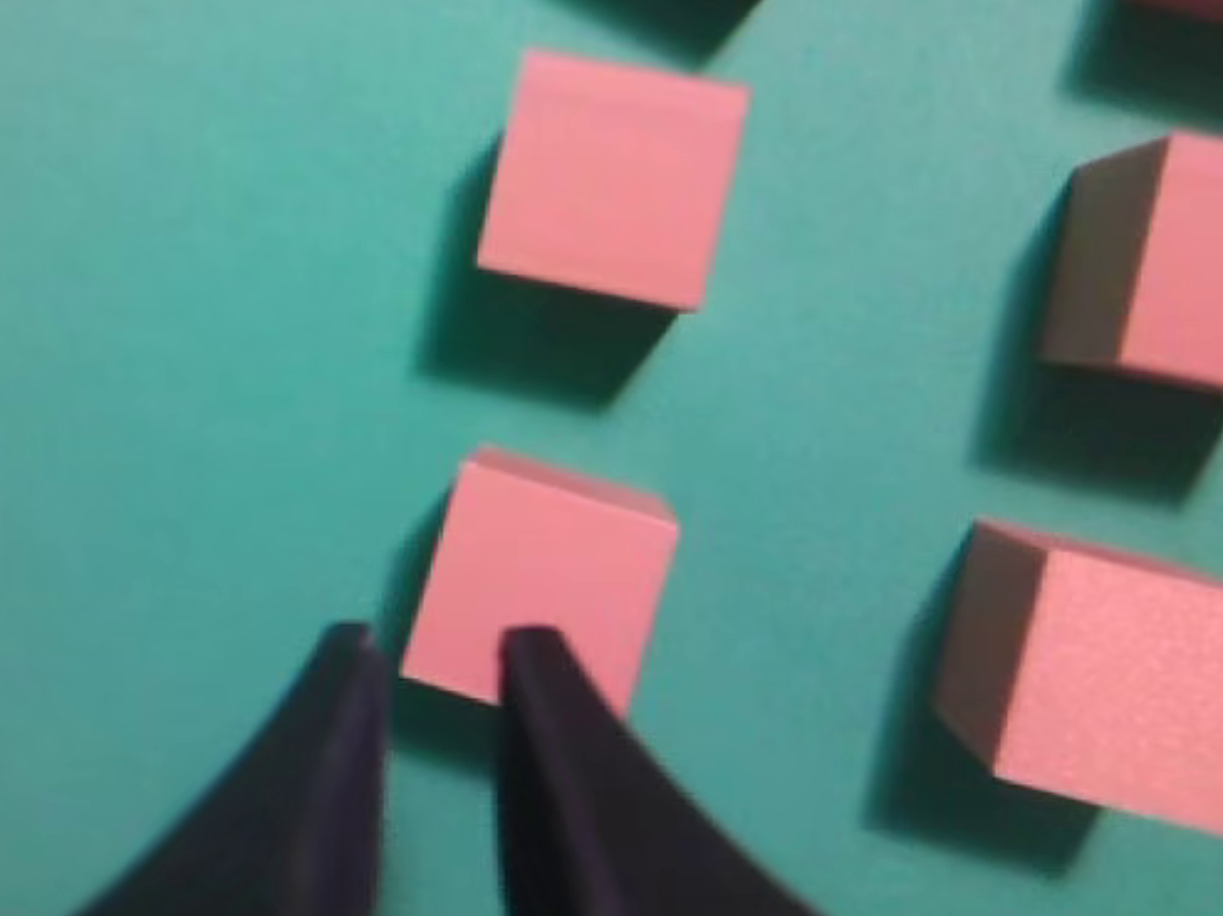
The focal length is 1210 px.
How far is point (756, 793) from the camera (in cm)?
19.1
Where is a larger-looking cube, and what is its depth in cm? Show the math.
Pixel: (1110, 667)
Opposite edges: (1071, 797), (1128, 556)
Size in the image = √((1128 - 1071)² + (797 - 556)²) = 248 px
Real size ≈ 3.1 cm
Depth = focal length × real size / size in the image = 1210 × 3.1 / 248 = 15.1 cm
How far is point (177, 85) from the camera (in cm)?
19.4
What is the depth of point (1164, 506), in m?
0.179
